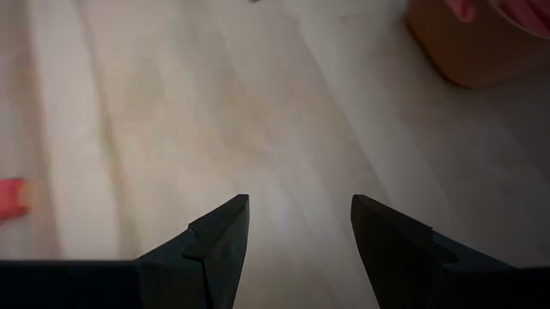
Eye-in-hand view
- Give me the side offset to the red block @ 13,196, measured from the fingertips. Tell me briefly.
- Just about 188 mm to the left.
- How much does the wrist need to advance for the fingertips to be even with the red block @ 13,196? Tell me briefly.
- 67 mm.
